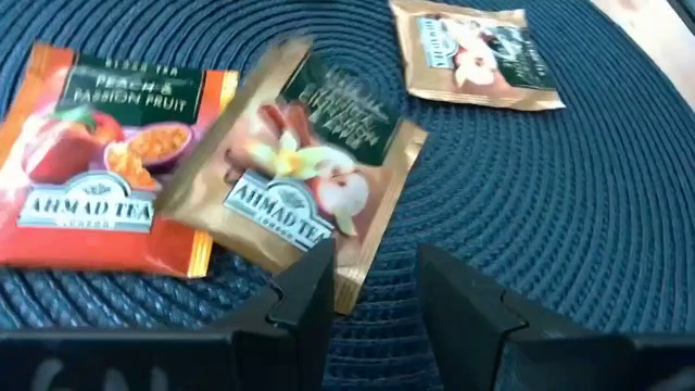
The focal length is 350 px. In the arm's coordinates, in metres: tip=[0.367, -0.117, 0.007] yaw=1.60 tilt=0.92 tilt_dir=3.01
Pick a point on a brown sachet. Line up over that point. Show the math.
Brown sachet: pixel (305, 179)
Going straight down, the gripper lands at: (378, 264)
Offset right in the image ≈ -0.026 m
Offset up in the image ≈ 0.024 m
Image right, in the arm's axes = (cos(yaw), sin(yaw)) = (cos(1.60), sin(1.60)) = (-0.029, 1.000)
Image up, in the arm's axes = (-sin(yaw), cos(yaw)) = (-1.000, -0.029)
Move = offset right × image right + offset up × image up = -0.026 × (-0.029, 1.000) + 0.024 × (-1.000, -0.029) = (-0.023, -0.027) m
Goal = tip + move = (0.367, -0.117) + (-0.023, -0.027) = (0.344, -0.144) m
Distance to move = √((-0.023)² + (-0.027)²) = 0.035 m
Lined up before moving (within 0.02 m)? 0.035 ≥ 0.02, so no
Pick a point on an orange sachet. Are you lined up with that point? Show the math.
Orange sachet: pixel (103, 158)
Going straight down, the gripper lands at: (378, 264)
Offset right in the image ≈ -0.087 m
Offset up in the image ≈ 0.025 m
Image right, in the arm's axes = (cos(yaw), sin(yaw)) = (cos(1.60), sin(1.60)) = (-0.029, 1.000)
Image up, in the arm's axes = (-sin(yaw), cos(yaw)) = (-1.000, -0.029)
Move = offset right × image right + offset up × image up = -0.087 × (-0.029, 1.000) + 0.025 × (-1.000, -0.029) = (-0.022, -0.088) m
Goal = tip + move = (0.367, -0.117) + (-0.022, -0.088) = (0.345, -0.205) m
Distance to move = √((-0.022)² + (-0.088)²) = 0.091 m
Lined up (within 0.02 m)? 0.091 ≥ 0.02, so no
